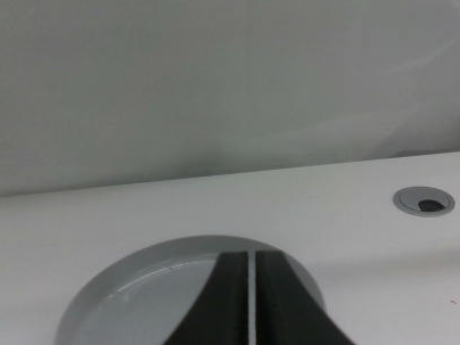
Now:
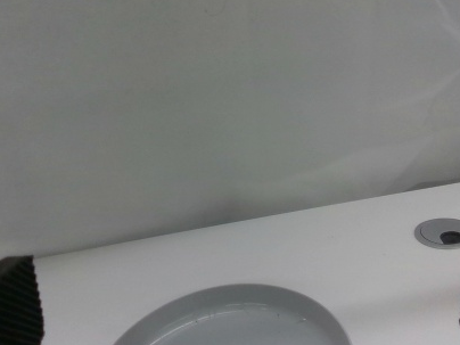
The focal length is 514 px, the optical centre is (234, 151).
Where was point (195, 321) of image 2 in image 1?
[169, 268]
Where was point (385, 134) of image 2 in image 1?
[374, 99]
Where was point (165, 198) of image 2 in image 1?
[146, 145]
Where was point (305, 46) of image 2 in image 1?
[303, 0]
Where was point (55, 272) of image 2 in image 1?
[29, 211]
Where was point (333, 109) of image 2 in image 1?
[324, 69]
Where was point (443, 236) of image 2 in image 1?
[421, 203]
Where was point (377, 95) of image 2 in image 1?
[370, 58]
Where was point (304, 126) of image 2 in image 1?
[294, 84]
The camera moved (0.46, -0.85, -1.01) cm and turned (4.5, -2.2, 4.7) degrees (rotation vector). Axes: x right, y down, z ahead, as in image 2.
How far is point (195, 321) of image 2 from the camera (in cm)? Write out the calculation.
In image 1: (169, 268)
Lens distortion: small
With the camera's turn undone = (169, 268) rotated by (-4.5, 2.2, -4.7) degrees = (199, 315)
Shift in y = 315 - 321 = -6 px, too small to triangulate
Depth by eye ≈ 43.6 cm
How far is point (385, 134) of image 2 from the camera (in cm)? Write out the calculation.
In image 1: (374, 99)
Lens distortion: small
With the camera's turn undone = (374, 99) rotated by (-4.5, 2.2, -4.7) degrees = (391, 127)
Shift in y = 127 - 134 = -7 px, too small to triangulate
Depth by eye ≈ 64.1 cm
